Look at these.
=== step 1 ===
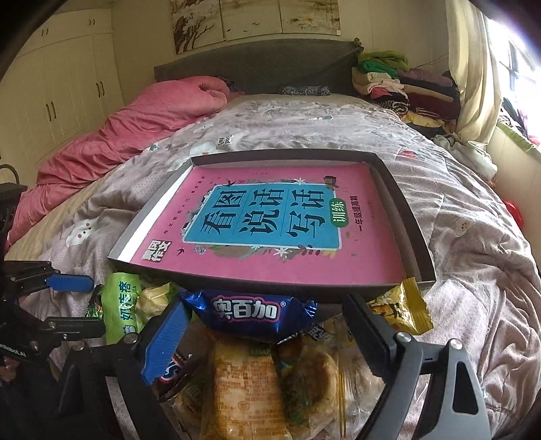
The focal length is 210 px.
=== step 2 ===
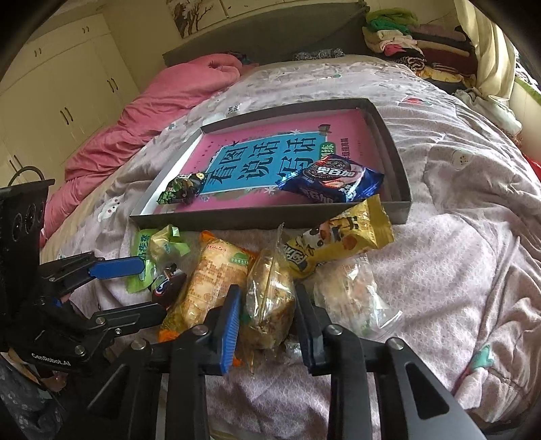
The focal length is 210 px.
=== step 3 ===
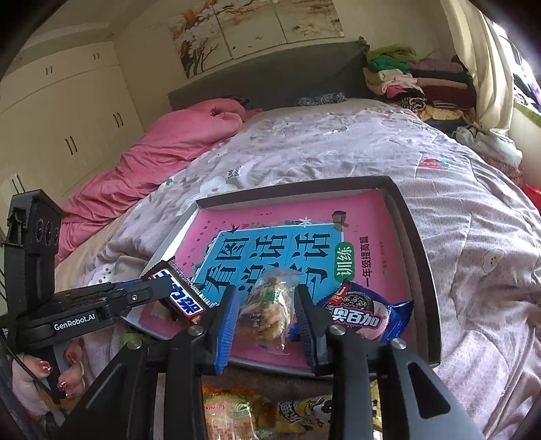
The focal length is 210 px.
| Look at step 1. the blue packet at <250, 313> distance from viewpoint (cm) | 10.0 |
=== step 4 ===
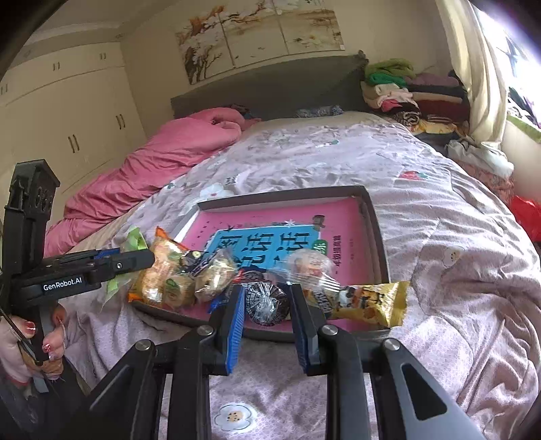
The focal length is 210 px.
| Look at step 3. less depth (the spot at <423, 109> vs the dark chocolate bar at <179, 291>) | dark chocolate bar at <179, 291> |
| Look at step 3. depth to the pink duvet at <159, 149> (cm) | 63.9 |
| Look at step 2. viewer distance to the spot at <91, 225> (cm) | 31.1 |
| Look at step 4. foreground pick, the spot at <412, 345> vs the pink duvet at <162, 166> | spot at <412, 345> |
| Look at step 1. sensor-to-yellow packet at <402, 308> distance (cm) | 10.0 |
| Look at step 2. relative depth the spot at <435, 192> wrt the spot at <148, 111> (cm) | -42.5 |
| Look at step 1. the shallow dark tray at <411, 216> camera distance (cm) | 16.6 |
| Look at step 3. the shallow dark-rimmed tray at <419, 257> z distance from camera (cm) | 14.1 |
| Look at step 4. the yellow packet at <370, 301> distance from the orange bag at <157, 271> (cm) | 22.8 |
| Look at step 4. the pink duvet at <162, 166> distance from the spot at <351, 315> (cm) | 82.1 |
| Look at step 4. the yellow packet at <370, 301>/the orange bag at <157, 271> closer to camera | yellow packet |
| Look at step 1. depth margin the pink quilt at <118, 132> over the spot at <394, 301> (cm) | 40.7 |
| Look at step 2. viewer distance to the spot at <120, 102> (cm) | 170.0 |
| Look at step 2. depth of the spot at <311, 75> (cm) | 56.5 |
